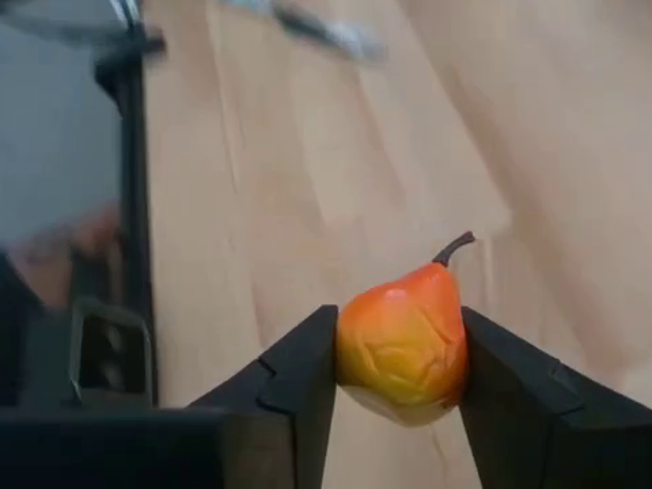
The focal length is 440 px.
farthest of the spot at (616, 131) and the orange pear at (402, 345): The spot at (616, 131)
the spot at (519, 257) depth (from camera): 201 millimetres
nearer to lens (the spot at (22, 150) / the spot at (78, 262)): The spot at (78, 262)
